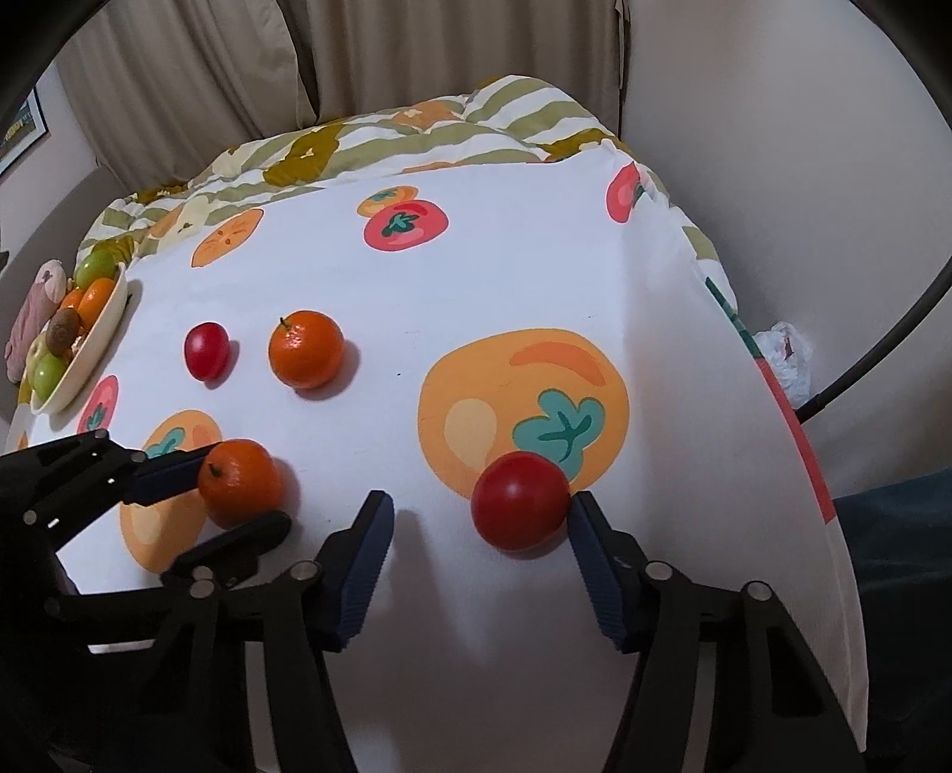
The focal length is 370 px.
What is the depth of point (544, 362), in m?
0.160
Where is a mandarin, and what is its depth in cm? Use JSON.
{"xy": [240, 482], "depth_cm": 11.3}
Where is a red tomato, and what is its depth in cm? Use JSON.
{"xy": [520, 499], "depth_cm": 10.8}
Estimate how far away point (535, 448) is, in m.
0.142
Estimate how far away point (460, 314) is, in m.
0.178
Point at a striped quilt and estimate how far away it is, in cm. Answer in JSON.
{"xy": [416, 137], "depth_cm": 61.8}
